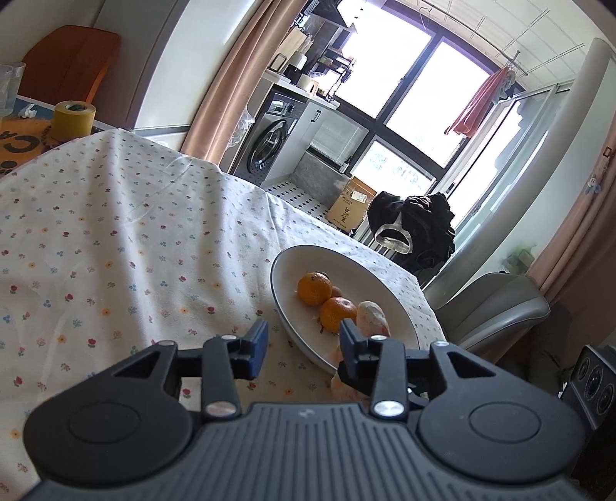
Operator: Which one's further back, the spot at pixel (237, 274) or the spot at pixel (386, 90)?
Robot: the spot at pixel (386, 90)
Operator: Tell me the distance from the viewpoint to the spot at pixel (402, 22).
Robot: 202 cm
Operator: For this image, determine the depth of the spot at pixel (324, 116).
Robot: 252 cm
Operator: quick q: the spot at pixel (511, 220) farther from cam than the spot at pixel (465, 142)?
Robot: no
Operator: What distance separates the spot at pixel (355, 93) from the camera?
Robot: 253 cm
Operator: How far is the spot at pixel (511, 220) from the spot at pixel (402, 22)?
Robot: 238 cm
